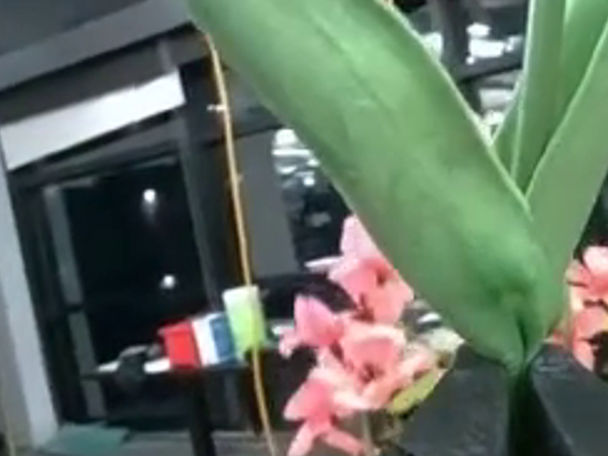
**Pixel (58, 332) vs pixel (527, 392): is the first one nearer the camera?**
Nope

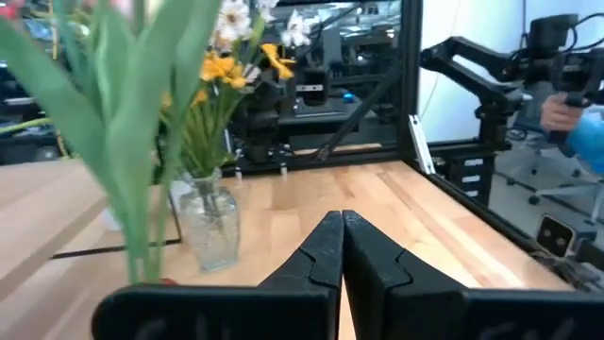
**Pixel (474, 74) vs pixel (233, 76): is the first one nearer the camera?**
Nope

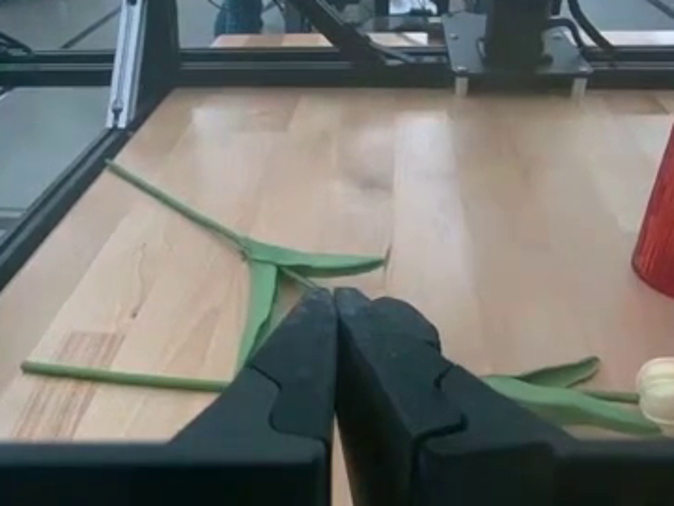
**Pixel (131, 157) vs pixel (215, 101): is the first one nearer the camera?**
Yep

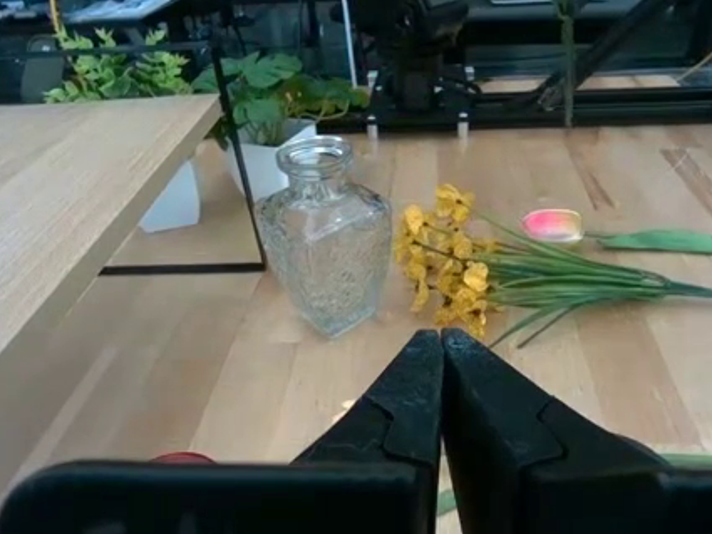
**Pixel (570, 529) vs pixel (438, 387): is the first one nearer the camera?**
Yep

